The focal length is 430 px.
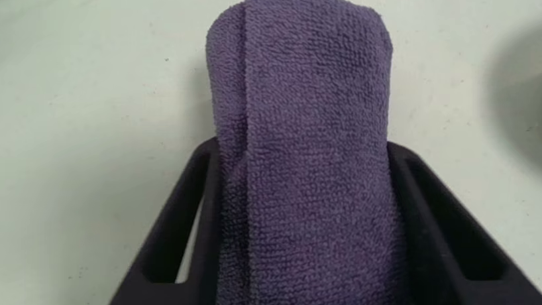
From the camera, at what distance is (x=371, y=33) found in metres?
0.13

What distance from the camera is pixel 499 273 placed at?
0.09 m

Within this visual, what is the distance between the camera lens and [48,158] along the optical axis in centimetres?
17.1

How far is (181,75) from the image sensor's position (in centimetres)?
17.5

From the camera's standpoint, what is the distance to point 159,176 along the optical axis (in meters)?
0.16

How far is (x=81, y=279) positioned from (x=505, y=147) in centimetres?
15.9

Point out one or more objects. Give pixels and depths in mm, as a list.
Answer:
- cloth (313, 189): 118 mm
- tray (45, 223): 163 mm

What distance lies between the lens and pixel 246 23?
0.13 metres

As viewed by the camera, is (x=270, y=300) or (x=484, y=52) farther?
(x=484, y=52)

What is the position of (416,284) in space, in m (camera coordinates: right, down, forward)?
(0.037, 0.034, 0.108)

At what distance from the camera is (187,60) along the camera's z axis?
0.581 ft

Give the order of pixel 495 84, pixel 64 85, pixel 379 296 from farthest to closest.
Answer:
pixel 64 85 → pixel 495 84 → pixel 379 296

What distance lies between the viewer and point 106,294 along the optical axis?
0.495ft

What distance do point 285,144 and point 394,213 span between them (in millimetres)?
36

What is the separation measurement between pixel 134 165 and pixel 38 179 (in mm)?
40

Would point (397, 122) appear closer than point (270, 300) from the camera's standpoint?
No

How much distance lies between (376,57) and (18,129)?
0.15m

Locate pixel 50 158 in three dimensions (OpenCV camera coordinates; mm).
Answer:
(-89, 3, 171)
